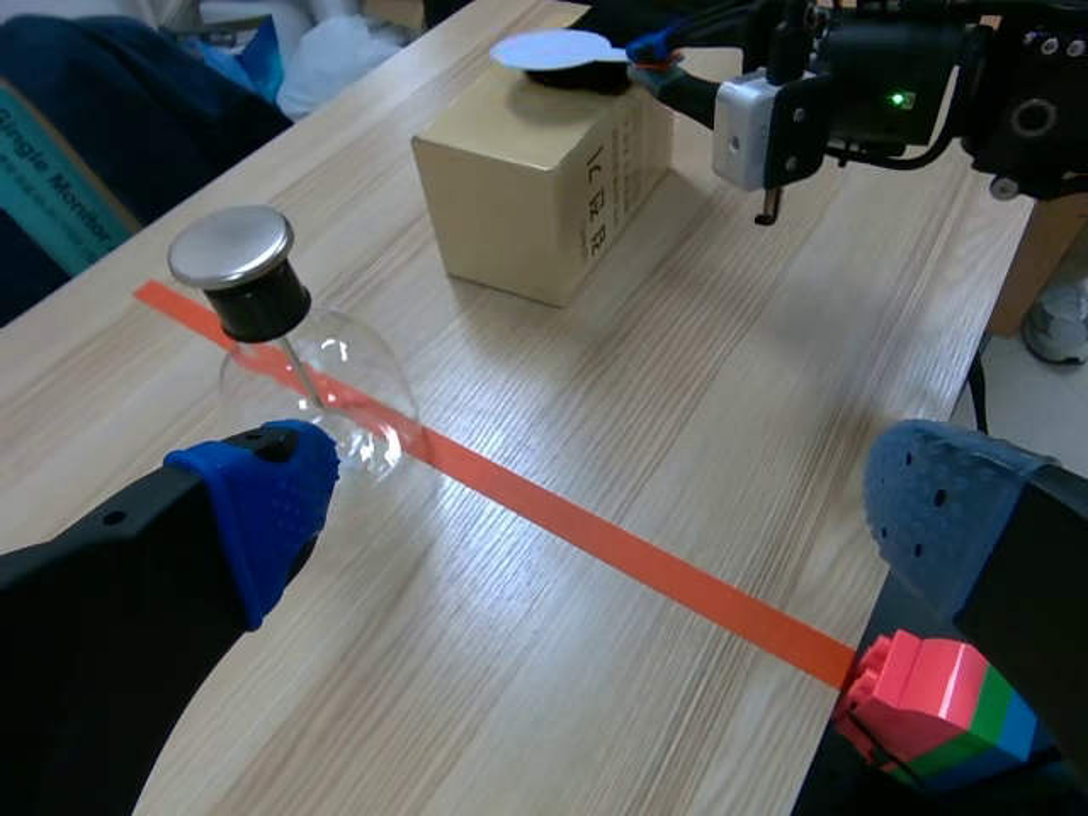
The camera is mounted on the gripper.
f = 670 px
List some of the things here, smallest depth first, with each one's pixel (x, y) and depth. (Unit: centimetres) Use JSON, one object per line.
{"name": "colorful toy block", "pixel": [935, 708], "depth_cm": 24.7}
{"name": "clear glass bottle", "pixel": [293, 357], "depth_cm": 29.6}
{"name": "orange tape strip", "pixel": [816, 653], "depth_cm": 29.6}
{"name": "beige cardboard box", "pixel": [527, 186], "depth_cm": 37.3}
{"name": "white plastic bag", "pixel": [337, 51], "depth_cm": 208.2}

